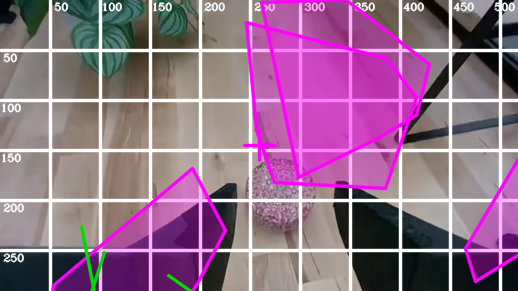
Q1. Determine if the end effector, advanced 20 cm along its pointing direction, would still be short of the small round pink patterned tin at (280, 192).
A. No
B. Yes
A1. A. No

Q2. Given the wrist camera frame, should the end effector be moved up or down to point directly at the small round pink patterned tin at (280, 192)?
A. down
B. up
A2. A. down

